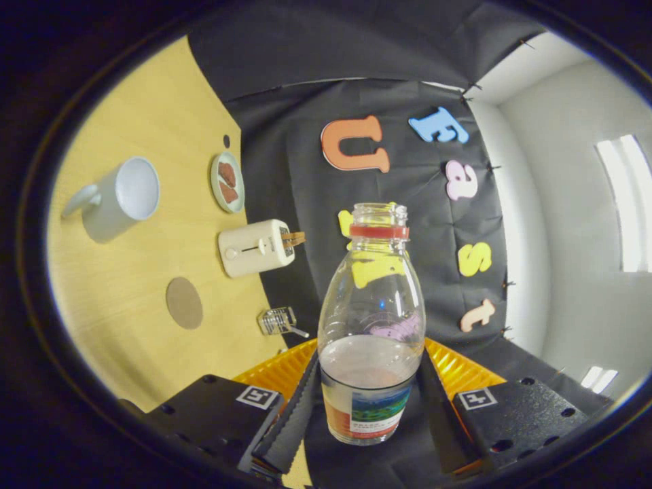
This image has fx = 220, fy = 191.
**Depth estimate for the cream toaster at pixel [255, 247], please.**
approx. 19.6 inches

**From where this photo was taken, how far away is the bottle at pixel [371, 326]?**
approx. 3.8 inches

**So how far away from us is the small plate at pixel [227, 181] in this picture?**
approx. 25.1 inches

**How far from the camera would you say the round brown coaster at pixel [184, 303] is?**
approx. 12.7 inches

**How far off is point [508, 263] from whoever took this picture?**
approx. 43.7 inches

